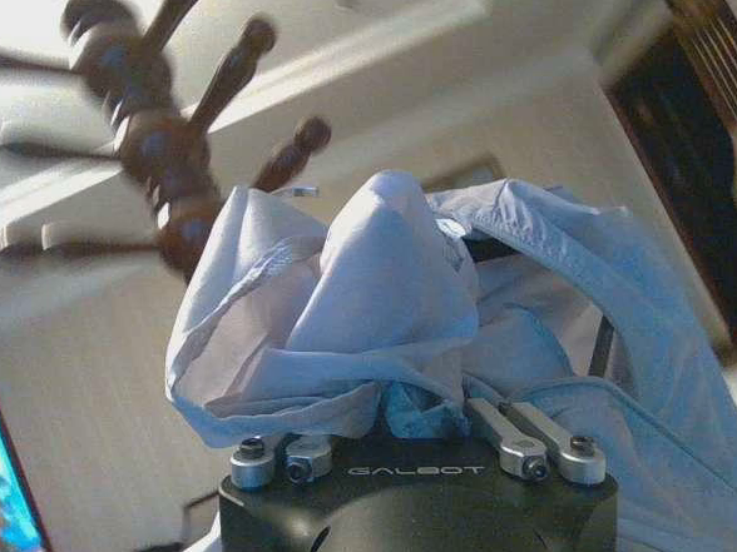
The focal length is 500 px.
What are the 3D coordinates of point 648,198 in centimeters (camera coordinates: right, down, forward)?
(194.9, -54.1, 340.3)

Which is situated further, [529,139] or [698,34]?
[529,139]

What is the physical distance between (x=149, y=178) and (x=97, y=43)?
5.31 inches

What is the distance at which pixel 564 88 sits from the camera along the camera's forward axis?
11.435ft

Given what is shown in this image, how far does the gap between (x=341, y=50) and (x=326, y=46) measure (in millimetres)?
79

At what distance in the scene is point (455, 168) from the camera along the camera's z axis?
3.444m

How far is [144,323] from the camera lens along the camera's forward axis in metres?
3.363

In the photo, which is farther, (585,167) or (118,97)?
(585,167)

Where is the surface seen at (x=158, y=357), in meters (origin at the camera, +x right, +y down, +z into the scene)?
(-1.406, 0.546, 3.307)

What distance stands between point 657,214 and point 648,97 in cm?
79.4

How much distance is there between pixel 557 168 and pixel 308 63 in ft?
6.223

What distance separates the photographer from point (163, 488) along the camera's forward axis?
10.616ft

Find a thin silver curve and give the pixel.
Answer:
[295,193]

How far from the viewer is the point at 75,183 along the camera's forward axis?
2.459m

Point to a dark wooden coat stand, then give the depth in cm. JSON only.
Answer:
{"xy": [161, 140], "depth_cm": 44.9}

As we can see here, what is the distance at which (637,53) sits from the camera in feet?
9.795

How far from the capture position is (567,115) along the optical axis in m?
3.473

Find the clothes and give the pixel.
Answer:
(349, 302)

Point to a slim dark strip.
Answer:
[479,244]

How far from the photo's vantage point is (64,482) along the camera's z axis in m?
3.245

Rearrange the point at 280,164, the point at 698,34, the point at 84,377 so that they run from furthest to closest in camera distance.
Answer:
the point at 84,377 → the point at 698,34 → the point at 280,164
